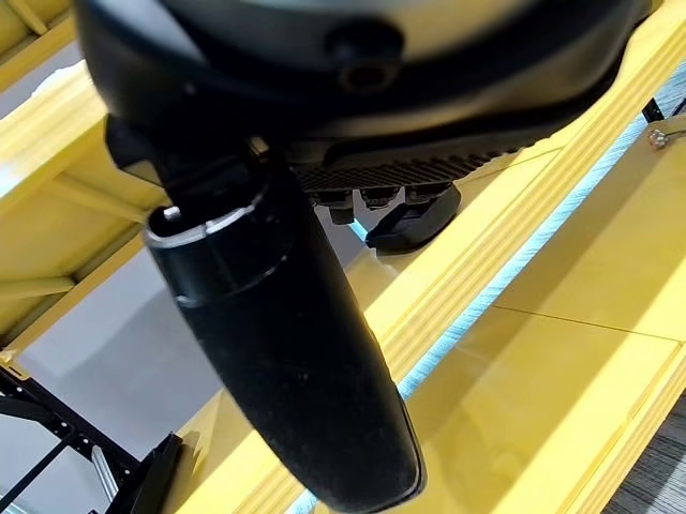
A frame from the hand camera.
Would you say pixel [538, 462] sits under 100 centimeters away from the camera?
yes
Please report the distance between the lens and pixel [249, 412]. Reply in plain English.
Roughly 7.3 centimeters from the viewpoint.
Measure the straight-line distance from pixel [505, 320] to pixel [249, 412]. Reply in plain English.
Around 80.8 centimeters, point to point.
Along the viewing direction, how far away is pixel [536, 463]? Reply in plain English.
I'd estimate 49.4 centimeters.
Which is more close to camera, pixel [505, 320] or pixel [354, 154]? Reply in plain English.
Going with pixel [354, 154].
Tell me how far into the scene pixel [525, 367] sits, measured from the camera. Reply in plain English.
It's 63.2 centimeters away.
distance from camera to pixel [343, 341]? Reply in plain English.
Estimated at 7.0 centimeters.
